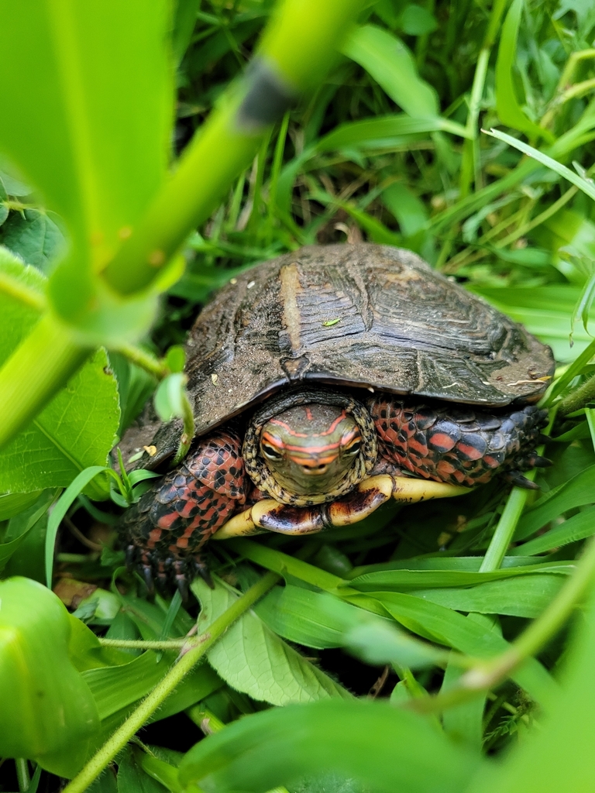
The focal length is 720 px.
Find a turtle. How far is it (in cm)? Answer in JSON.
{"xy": [334, 404], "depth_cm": 23.9}
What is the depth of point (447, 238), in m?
0.334
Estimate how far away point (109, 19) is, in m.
0.113
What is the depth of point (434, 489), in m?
0.232
